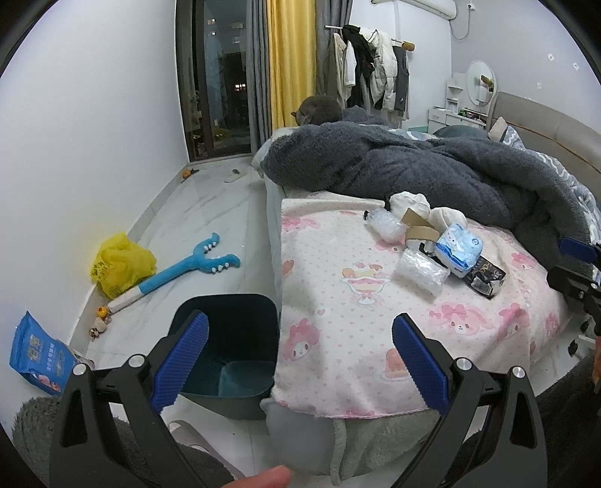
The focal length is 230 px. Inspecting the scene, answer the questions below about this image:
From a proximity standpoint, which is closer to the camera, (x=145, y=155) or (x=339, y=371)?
(x=339, y=371)

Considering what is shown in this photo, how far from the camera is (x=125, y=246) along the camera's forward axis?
0.85 m

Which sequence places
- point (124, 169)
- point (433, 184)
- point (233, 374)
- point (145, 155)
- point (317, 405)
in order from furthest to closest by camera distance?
point (145, 155) > point (124, 169) > point (233, 374) > point (433, 184) > point (317, 405)

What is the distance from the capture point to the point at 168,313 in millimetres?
748

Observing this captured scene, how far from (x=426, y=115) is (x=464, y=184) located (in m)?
2.38

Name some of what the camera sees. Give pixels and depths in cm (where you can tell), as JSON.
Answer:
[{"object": "blue pack", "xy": [458, 250], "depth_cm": 24.2}, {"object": "blue packet", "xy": [38, 357]}, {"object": "dark teal bin", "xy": [229, 345], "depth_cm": 56.7}, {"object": "blue plush toy", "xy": [183, 267], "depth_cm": 90.2}, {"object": "yellow plastic bag", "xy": [120, 263], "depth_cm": 75.9}]

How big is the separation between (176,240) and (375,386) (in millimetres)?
1204

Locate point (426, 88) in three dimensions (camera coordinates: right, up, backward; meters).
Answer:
(1.393, 1.766, -1.787)

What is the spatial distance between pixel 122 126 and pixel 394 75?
7.104 ft

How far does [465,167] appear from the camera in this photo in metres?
0.42

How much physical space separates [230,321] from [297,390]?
330mm

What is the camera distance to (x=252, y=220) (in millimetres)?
1242

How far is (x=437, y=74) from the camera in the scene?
5.462 ft

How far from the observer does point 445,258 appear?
0.23 meters

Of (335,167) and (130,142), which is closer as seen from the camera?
(335,167)

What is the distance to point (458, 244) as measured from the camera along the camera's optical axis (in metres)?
0.25

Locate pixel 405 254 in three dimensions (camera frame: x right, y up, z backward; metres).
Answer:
(0.120, -0.005, -0.242)

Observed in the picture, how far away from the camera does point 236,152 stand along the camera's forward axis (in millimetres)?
2224
